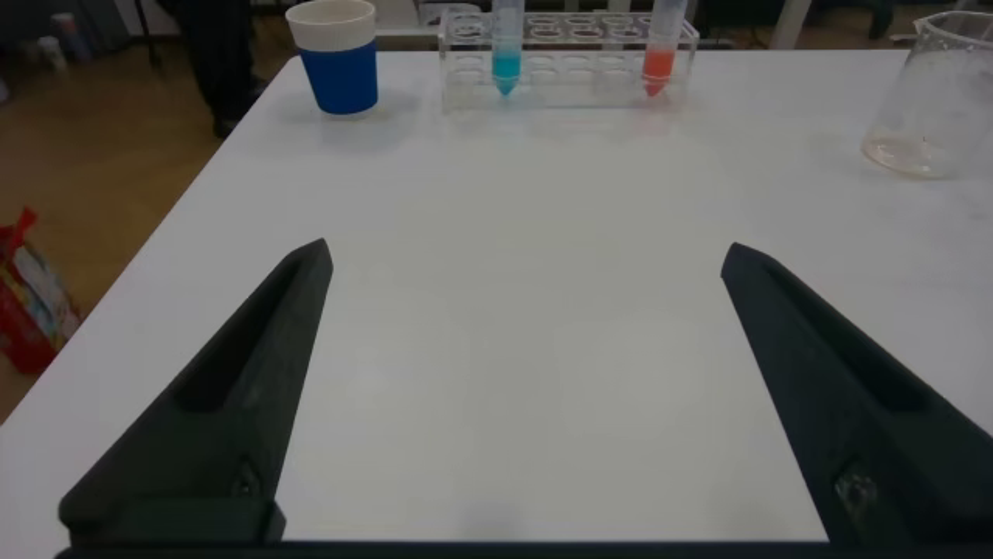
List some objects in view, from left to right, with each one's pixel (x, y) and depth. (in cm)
blue and white cup: [334, 39], 42.3 cm
clear plastic test tube: [512, 48], 46.0 cm
clear test tube rack: [568, 59], 54.7 cm
clear plastic test tube: [666, 27], 44.9 cm
glass beaker: [937, 112], 37.2 cm

